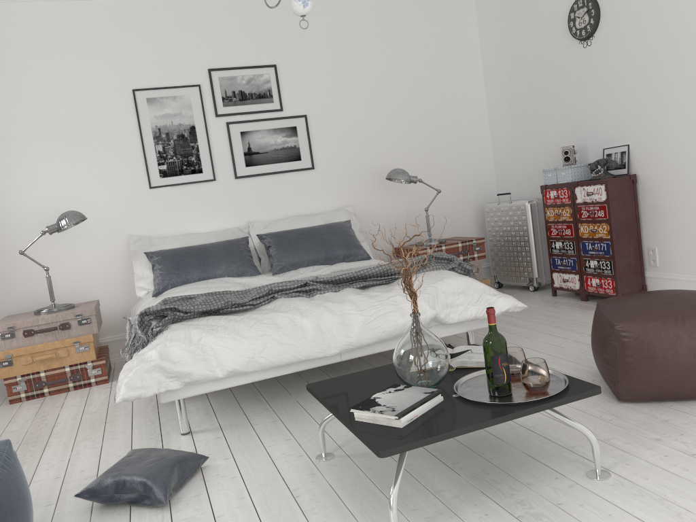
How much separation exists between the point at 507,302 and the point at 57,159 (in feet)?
11.9

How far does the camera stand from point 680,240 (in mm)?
4126

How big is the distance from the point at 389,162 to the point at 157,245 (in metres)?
2.25

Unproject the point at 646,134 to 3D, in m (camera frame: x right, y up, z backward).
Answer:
(2.10, 0.89, -4.25)

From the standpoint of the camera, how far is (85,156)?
190 inches

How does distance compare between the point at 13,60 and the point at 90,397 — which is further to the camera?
the point at 13,60

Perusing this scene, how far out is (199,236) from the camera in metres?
4.89

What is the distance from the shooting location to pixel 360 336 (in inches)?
123

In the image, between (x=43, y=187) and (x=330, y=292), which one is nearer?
(x=330, y=292)

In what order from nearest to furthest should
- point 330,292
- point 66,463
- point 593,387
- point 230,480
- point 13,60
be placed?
point 593,387
point 230,480
point 66,463
point 330,292
point 13,60

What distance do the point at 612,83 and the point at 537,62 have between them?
900mm

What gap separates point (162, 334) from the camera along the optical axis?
305cm

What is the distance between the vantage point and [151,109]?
495 centimetres

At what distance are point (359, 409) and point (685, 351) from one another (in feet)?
4.70

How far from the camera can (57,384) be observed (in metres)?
4.18

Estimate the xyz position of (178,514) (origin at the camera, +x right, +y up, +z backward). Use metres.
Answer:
(-0.62, -0.93, -2.20)

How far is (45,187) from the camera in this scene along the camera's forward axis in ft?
15.5

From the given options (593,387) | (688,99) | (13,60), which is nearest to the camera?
(593,387)

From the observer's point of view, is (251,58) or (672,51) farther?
(251,58)

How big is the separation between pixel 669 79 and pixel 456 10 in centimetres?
247

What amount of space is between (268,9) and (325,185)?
1592mm

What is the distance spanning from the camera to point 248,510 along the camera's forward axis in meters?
2.16

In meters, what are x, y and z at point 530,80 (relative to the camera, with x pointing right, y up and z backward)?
(1.61, 1.59, -5.32)
